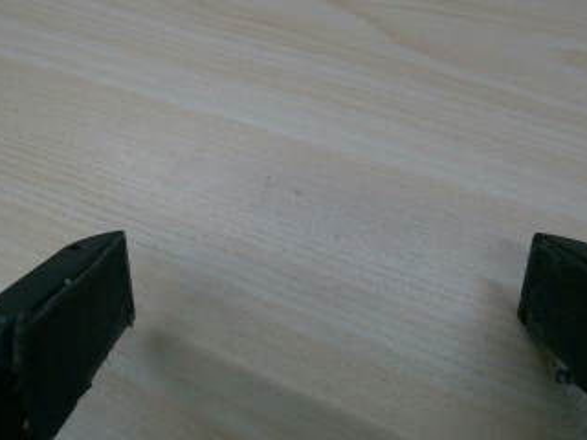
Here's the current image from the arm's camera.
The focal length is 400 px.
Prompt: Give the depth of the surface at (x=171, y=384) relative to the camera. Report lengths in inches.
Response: 3.9 inches

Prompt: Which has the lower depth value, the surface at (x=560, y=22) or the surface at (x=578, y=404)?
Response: the surface at (x=578, y=404)

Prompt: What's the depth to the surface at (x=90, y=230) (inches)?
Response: 4.7 inches

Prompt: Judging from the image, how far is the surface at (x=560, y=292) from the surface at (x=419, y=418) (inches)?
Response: 1.7 inches

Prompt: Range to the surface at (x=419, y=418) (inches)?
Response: 3.6 inches

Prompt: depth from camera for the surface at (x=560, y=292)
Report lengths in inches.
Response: 3.0 inches

